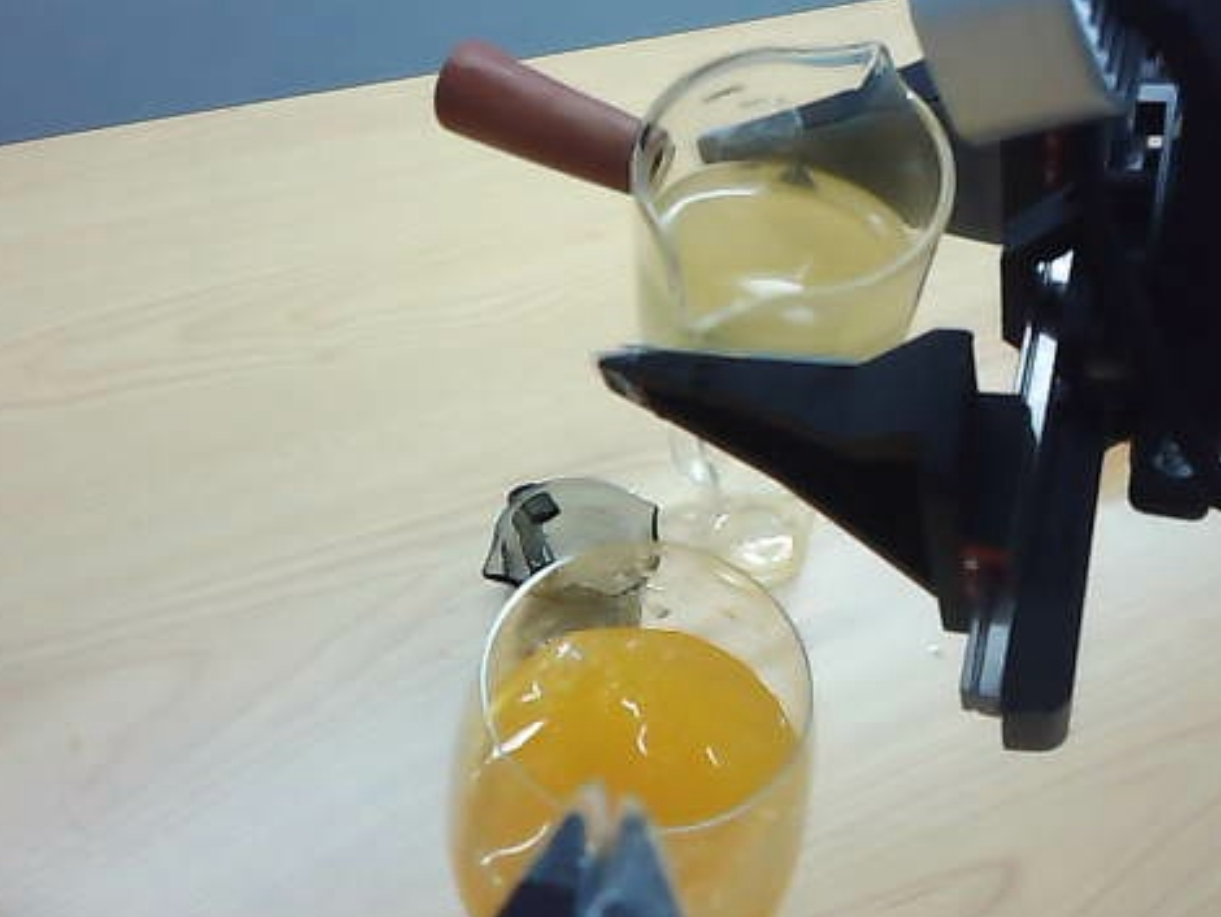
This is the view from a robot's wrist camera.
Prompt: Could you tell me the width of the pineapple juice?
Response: 5.0 centimetres.

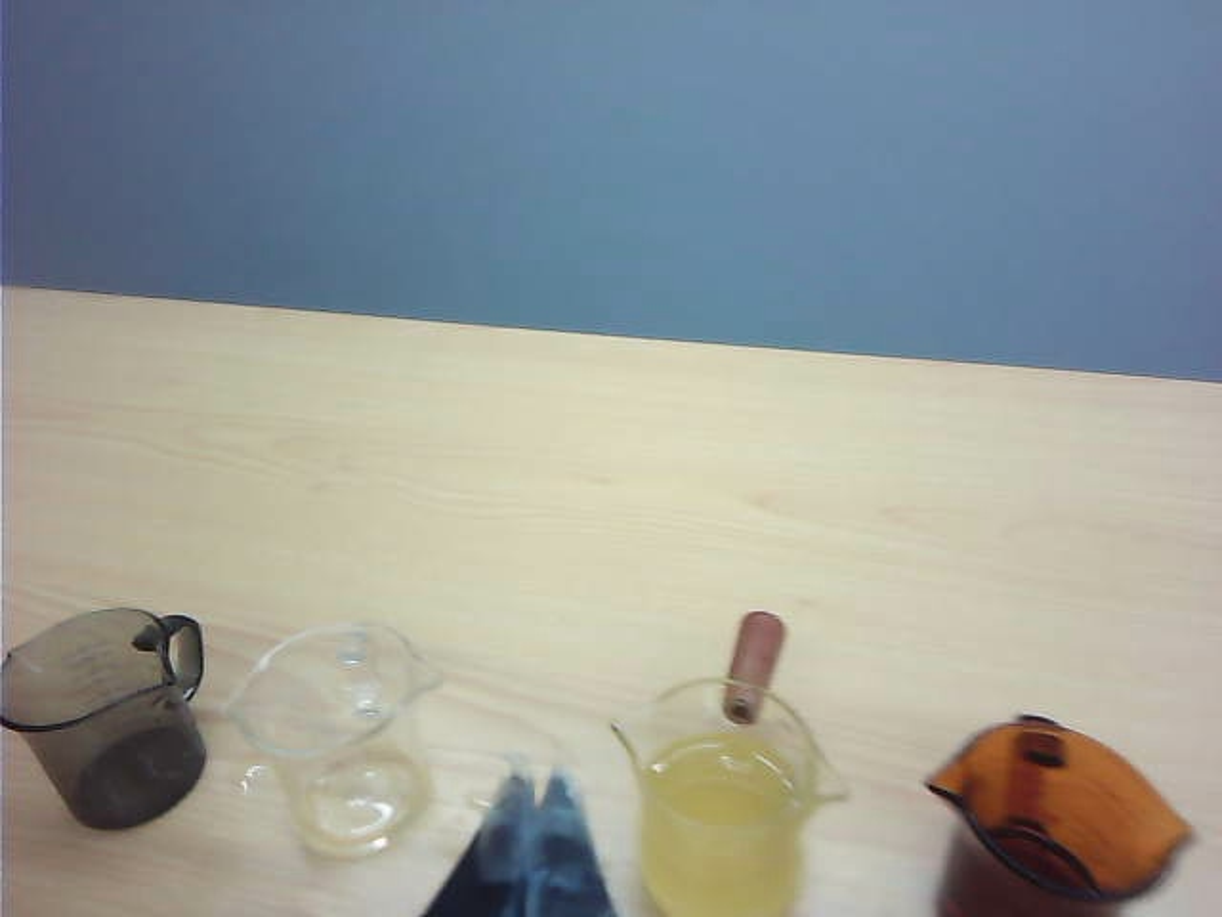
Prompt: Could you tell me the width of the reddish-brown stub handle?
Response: 1.7 centimetres.

